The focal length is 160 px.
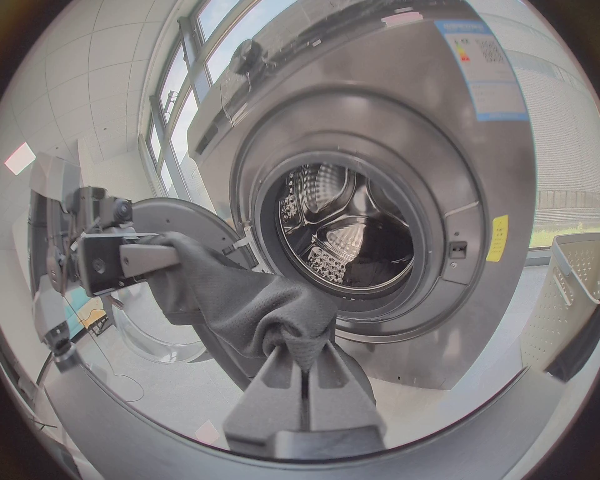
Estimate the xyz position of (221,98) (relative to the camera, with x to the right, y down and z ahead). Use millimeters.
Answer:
(-136, -245, 207)

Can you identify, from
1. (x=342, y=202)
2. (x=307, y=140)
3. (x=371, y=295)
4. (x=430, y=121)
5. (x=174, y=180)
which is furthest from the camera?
(x=174, y=180)

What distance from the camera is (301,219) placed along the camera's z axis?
0.641m

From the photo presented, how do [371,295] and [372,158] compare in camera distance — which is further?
[371,295]

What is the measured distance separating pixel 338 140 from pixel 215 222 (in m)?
0.292

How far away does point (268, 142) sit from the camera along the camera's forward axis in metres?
0.227

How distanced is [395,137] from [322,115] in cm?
8.8

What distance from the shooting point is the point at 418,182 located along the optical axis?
0.144m

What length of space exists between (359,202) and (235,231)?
0.364m

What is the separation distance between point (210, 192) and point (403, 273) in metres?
0.476

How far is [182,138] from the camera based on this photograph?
1.600 metres

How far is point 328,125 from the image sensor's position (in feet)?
0.545

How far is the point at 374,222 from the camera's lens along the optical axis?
0.480 meters

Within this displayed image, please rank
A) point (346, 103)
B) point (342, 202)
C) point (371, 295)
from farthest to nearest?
point (342, 202)
point (371, 295)
point (346, 103)

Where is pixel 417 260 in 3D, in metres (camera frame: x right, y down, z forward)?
(0.148, 0.026, 0.178)

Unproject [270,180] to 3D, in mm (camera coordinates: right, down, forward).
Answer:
(-49, -98, 254)

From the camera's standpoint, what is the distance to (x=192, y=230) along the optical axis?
30.6 cm

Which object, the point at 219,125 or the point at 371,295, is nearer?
the point at 219,125

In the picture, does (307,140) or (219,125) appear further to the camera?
(219,125)

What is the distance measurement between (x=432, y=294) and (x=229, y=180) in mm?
411

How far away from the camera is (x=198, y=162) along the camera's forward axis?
0.345 metres

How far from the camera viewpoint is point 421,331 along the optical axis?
220 mm

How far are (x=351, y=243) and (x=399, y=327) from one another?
0.350 m
